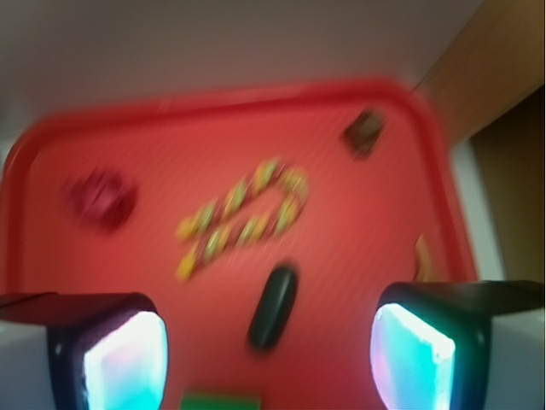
Can you measure point x=410, y=38 to point x=170, y=295? In mm, please. Answer: ~303 mm.
How far does point x=170, y=295 lie from the point of view of this shot? In mm, please. Answer: ~237 mm.
does point x=264, y=160 sit further than 400 mm away from the lens Answer: No.
Distance of point x=299, y=246 relative to point x=535, y=101? In mm, please. Answer: ~223 mm.
Distance of point x=15, y=286 from the lens? In mm, please. Answer: ~234 mm.
